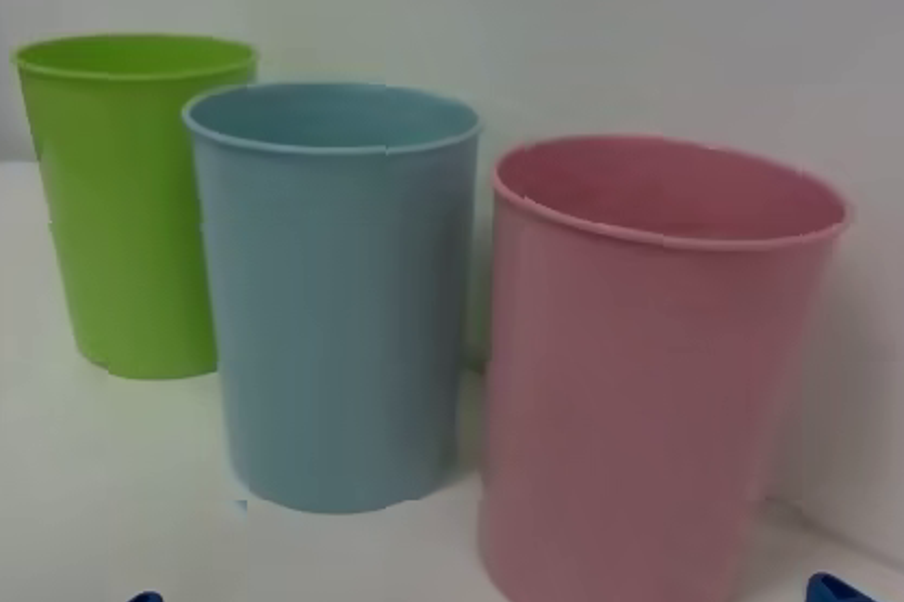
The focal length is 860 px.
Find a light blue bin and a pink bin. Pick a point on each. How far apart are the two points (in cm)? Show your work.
Light blue bin: pixel (337, 254), depth: about 42.7 cm
Pink bin: pixel (642, 345), depth: about 34.8 cm
Difference across the image: about 14.6 cm
Depth difference = 42.7 - 34.8 = 7.9 cm
Straight-line distance = sqrt(difference across the image^2 + depth difference^2) = sqrt(14.6^2 + 7.9^2) = 16.6 cm
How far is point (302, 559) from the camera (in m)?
0.480
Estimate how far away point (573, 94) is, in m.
0.518
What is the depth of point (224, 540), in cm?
48.9
